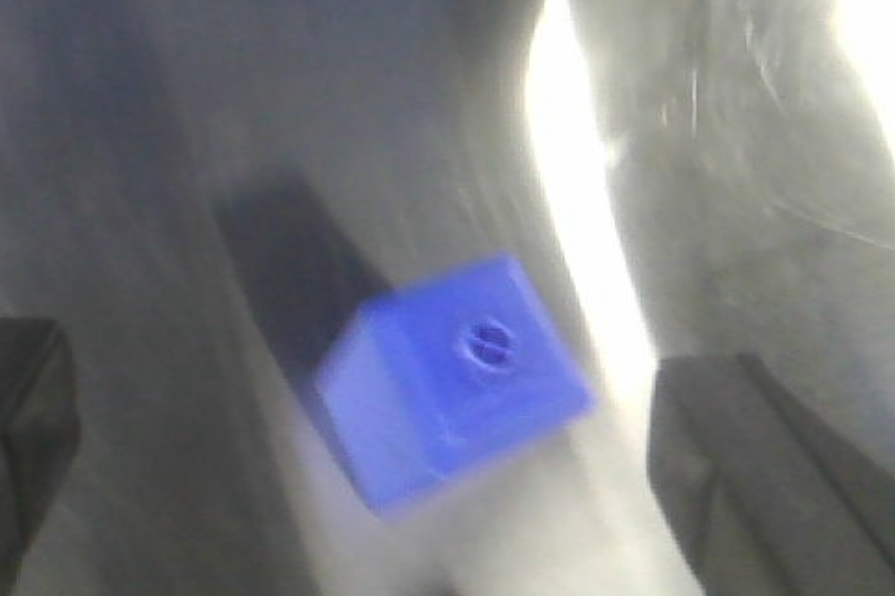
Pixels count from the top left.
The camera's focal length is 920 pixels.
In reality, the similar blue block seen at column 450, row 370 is 4.4 cm wide.
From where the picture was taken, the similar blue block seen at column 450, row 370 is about 21.3 cm away.
